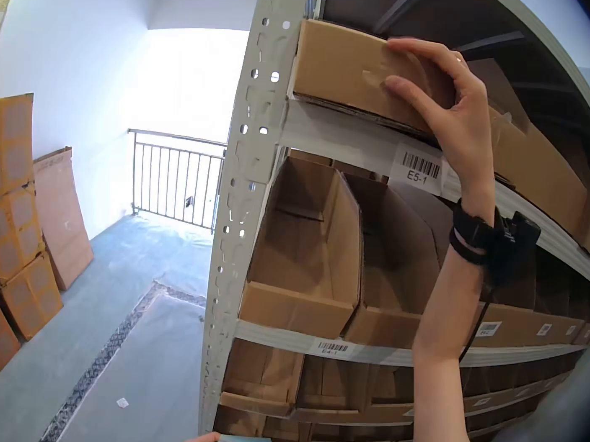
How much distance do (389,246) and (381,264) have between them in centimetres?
5.8

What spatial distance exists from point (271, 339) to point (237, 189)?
0.240 metres

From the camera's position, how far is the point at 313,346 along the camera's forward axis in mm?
375

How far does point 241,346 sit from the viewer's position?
0.648 m

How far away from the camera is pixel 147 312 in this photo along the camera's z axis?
1.766 metres

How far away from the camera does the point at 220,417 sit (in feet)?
2.290

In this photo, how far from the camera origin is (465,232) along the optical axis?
205 mm

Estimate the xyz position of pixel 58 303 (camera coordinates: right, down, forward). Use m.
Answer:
(-1.852, 0.666, 1.316)

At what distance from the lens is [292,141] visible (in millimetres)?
252

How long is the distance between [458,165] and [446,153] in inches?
0.59

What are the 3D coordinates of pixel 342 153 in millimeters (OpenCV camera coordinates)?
(50, -69, 256)

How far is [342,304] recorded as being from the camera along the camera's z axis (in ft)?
1.079

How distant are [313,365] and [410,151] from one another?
60.1cm

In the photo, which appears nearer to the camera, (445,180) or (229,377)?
(445,180)

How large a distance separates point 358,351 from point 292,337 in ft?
0.384

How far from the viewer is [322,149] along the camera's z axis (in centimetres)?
25.6

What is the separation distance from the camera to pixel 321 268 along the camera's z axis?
53.3cm

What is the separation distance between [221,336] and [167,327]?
63.53 inches

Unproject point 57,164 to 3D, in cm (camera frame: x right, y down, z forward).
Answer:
(-190.0, -49.5, 138.5)
